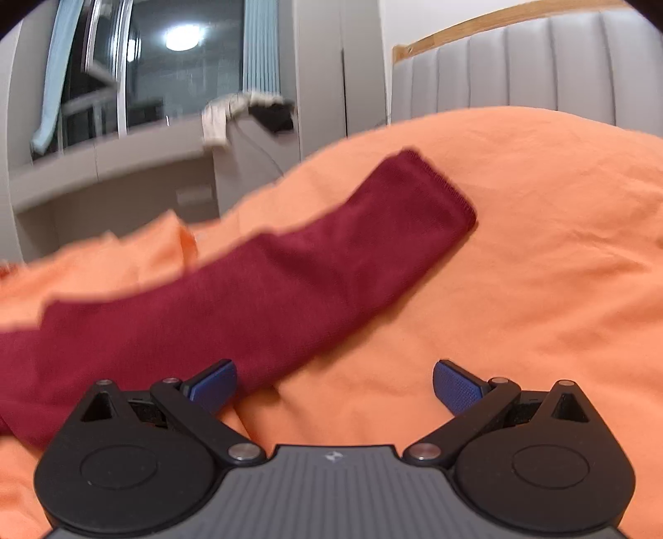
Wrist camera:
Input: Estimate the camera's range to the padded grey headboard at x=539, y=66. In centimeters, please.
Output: 48 cm
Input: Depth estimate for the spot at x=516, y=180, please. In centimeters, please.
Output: 17 cm
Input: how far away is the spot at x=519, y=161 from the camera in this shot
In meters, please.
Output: 0.17 m
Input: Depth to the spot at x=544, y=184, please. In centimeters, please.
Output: 15 cm
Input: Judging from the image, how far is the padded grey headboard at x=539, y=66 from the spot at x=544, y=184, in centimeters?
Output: 69 cm
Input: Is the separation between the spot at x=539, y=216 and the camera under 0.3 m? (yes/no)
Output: yes
